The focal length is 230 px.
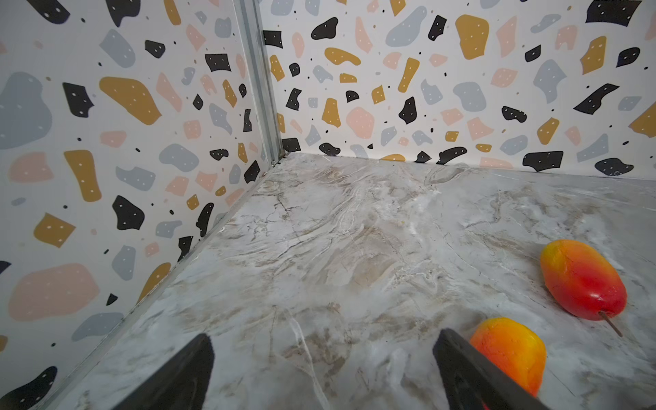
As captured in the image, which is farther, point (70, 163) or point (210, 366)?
point (70, 163)

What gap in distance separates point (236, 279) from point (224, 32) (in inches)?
14.82

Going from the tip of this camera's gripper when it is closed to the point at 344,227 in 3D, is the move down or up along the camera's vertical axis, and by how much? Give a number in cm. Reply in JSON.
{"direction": "up", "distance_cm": 3.4}

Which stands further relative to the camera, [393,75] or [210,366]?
[393,75]

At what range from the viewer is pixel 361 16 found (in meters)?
0.374

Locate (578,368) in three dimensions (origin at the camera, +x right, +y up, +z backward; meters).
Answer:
(0.196, -0.110, -0.175)

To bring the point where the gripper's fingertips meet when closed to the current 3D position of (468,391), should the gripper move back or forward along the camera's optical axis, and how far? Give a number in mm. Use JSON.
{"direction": "back", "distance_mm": 17}

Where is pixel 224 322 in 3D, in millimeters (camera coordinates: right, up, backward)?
(-96, -97, -222)

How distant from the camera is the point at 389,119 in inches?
17.84

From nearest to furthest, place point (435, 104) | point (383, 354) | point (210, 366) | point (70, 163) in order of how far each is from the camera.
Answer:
point (210, 366) < point (383, 354) < point (70, 163) < point (435, 104)

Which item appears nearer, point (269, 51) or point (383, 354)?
point (383, 354)

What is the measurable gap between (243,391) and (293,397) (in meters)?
0.040

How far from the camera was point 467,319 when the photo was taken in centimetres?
20.9

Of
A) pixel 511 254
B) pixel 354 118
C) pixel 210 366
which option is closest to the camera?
pixel 210 366

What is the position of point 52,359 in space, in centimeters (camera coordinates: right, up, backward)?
(-26.8, -13.3, -22.5)

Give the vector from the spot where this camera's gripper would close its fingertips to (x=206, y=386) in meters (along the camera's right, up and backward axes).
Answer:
(-0.044, -0.010, 0.007)

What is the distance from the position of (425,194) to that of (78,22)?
17.42 inches

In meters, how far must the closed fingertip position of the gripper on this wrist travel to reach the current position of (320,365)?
0.114

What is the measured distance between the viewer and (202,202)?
38.2cm

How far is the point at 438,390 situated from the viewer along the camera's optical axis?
17.0 cm

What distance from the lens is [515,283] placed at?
0.233 meters

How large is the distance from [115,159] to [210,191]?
0.469 feet

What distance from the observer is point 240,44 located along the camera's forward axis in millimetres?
415

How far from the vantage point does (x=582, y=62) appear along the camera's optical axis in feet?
1.098

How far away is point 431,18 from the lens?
353 millimetres

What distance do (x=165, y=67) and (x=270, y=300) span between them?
0.310 meters

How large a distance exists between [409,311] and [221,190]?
1.180ft
